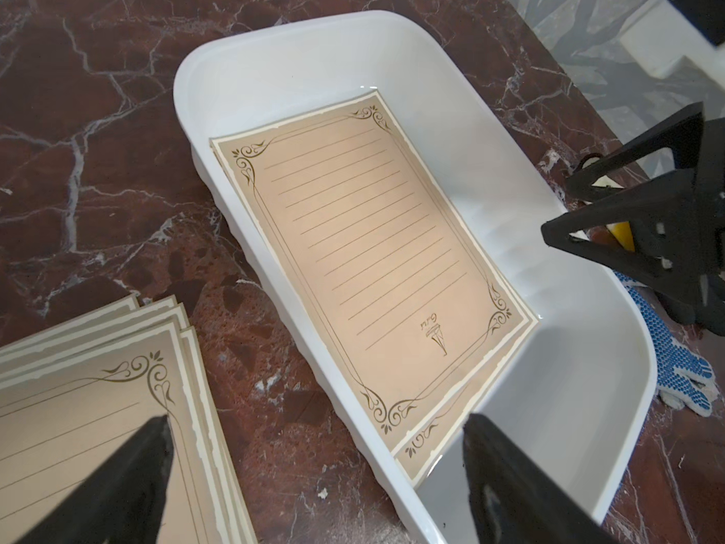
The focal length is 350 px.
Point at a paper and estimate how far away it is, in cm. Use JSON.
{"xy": [413, 306], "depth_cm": 28.4}
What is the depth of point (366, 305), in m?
0.270
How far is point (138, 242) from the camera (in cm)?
23.3
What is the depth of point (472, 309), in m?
0.303
